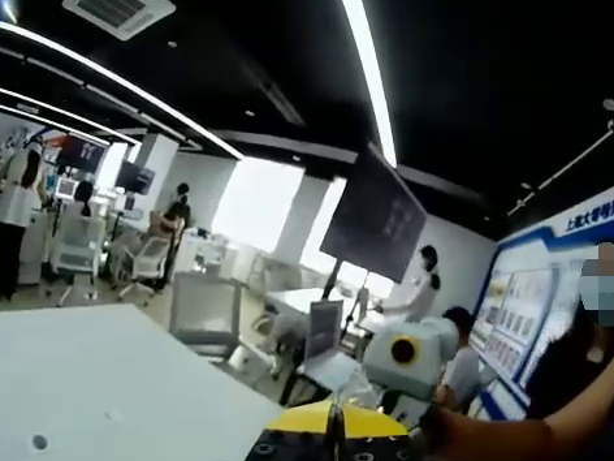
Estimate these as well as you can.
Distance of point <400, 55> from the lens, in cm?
~186.4 cm.
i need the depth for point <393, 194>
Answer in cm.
~93.2 cm.
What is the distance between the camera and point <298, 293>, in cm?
~280.8 cm.
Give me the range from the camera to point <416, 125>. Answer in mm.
~2832 mm.
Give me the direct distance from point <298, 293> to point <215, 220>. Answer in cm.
~356.1 cm.
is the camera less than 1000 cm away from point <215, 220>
Yes.
